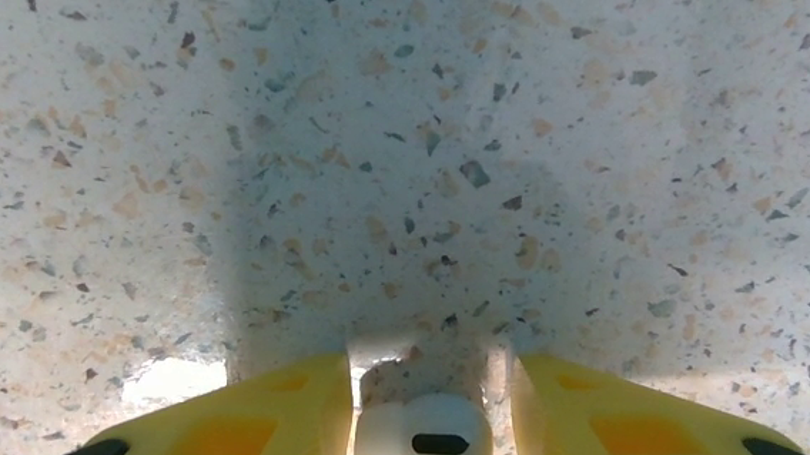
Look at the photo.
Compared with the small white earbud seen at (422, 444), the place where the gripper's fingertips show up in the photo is higher.
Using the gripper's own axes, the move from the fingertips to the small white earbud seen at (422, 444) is 0.0 inches to the left, 0.1 inches down and 0.4 inches back.
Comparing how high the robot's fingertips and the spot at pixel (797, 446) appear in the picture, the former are higher.
